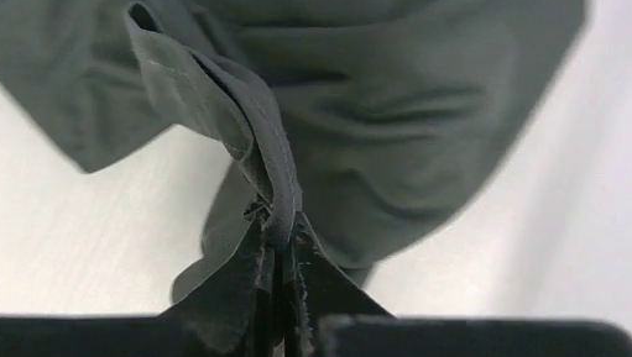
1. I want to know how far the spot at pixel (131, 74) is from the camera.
In camera coordinates, the spot at pixel (131, 74) has a depth of 26.4 cm.
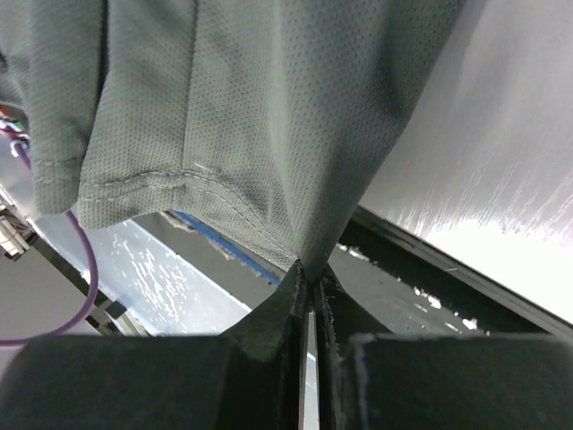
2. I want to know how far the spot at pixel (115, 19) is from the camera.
In camera coordinates, the spot at pixel (115, 19) has a depth of 13.2 cm.
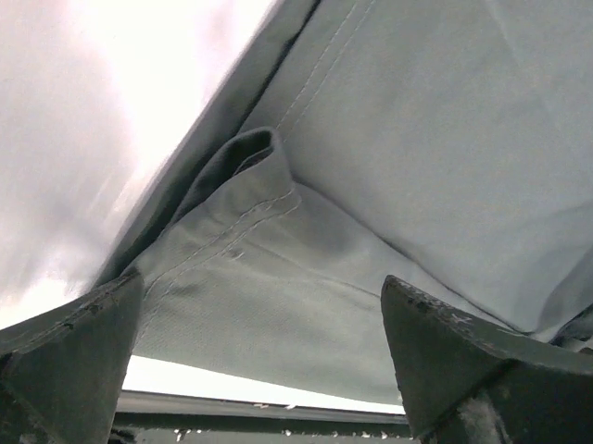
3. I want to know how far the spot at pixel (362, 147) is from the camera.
In camera coordinates, the spot at pixel (362, 147) has a depth of 17.5 cm.
